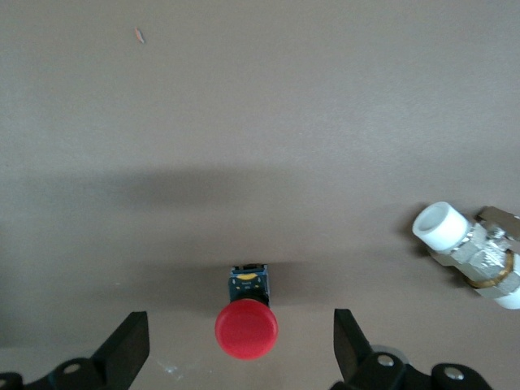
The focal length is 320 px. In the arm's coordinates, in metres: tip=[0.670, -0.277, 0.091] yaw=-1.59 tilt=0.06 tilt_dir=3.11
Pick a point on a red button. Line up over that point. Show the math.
Red button: pixel (246, 325)
Going straight down, the gripper lands at: (250, 254)
Gap right in the image ≈ 0.000 m
Gap up in the image ≈ -0.020 m
Image right, in the arm's axes = (cos(yaw), sin(yaw)) = (cos(-1.59), sin(-1.59)) = (-0.019, -1.000)
Image up, in the arm's axes = (-sin(yaw), cos(yaw)) = (1.000, -0.019)
Move = gap right × image right + gap up × image up = 0.000 × (-0.019, -1.000) + (-0.020) × (1.000, -0.019) = (-0.020, 0.000) m
Goal = tip + move = (0.670, -0.277) + (-0.020, 0.000) = (0.650, -0.277) m
Length of the move = √((-0.020)² + 0.000²) = 0.02000 m
Lined up already (within 0.02 m)? 0.02000 ≥ 0.02, so no
